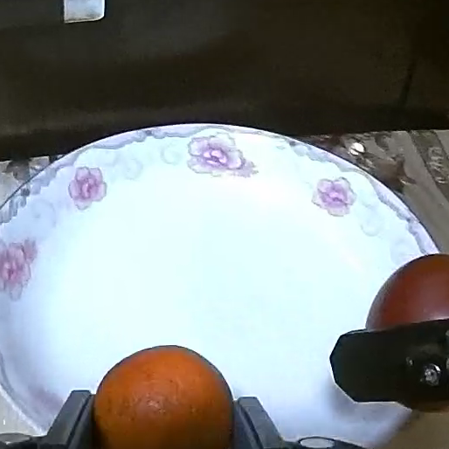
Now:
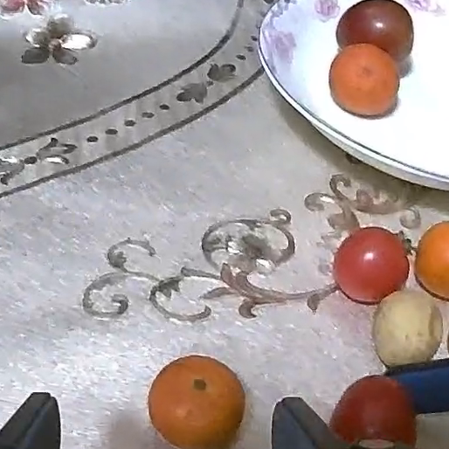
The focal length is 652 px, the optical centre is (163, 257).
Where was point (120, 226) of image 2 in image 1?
out of view
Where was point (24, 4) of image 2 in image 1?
out of view
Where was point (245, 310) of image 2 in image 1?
out of view
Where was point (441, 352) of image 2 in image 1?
out of view
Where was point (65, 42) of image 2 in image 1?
out of view
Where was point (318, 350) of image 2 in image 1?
out of view
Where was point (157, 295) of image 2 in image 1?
out of view
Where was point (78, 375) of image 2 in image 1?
out of view
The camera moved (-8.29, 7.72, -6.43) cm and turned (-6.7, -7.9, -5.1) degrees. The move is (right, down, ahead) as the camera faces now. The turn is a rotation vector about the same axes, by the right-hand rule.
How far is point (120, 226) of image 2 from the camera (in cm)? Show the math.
In image 1: out of view, so can't triangulate
Depth ≈ 26.8 cm
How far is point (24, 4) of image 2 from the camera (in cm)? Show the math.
In image 1: out of view, so can't triangulate
Depth ≈ 36.4 cm
